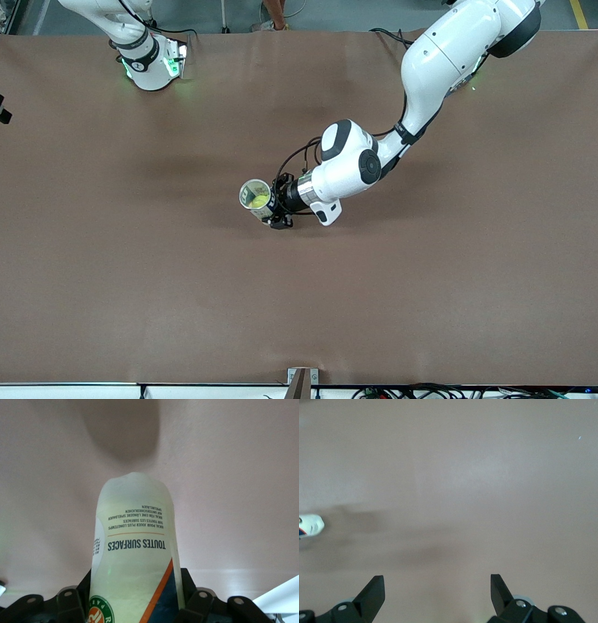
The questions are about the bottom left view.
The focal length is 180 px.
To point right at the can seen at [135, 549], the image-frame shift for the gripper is up.
